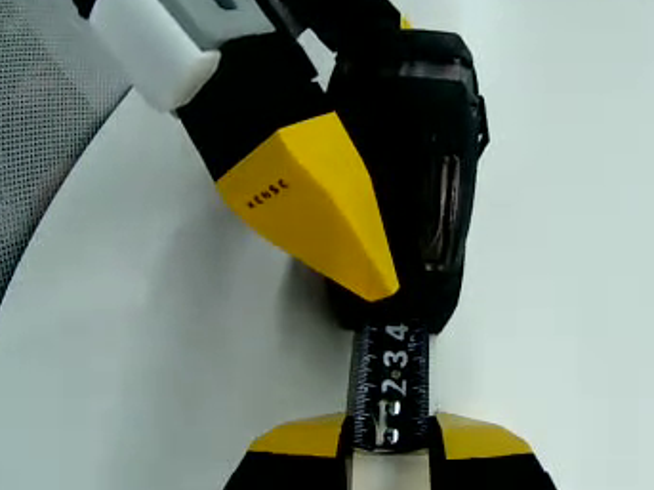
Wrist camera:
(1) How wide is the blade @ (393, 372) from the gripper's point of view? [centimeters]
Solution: 2.4 cm.
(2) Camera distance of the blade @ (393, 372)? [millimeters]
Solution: 117 mm.
